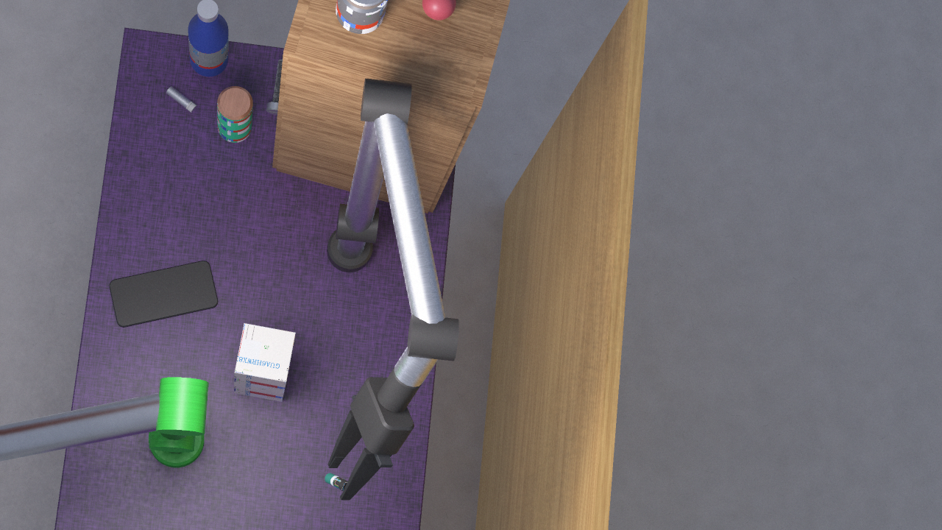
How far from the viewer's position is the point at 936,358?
3.870m

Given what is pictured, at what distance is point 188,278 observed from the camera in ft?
9.373

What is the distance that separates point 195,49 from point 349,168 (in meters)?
0.297

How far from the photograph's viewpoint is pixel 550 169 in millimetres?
3223

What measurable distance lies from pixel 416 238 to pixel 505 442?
1.174 metres

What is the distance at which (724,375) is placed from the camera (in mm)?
3806

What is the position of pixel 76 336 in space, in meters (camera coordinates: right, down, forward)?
(-0.770, 0.140, 3.655)

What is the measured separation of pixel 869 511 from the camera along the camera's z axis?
3.786 metres

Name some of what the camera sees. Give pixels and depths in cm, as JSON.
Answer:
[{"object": "phone", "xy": [163, 294], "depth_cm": 284.7}]

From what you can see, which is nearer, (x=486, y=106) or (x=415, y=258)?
(x=415, y=258)

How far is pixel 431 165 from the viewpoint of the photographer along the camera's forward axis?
267.0 cm

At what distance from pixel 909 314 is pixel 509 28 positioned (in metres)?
1.021

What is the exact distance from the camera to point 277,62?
116.27 inches

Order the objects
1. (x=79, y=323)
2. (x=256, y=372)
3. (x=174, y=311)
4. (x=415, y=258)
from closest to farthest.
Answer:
(x=415, y=258) → (x=256, y=372) → (x=174, y=311) → (x=79, y=323)

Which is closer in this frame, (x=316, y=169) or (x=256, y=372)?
(x=256, y=372)

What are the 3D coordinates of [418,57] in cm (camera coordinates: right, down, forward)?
(-6.7, -26.4, 238.0)

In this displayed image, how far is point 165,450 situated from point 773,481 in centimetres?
155.2

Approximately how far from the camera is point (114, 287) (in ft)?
9.317
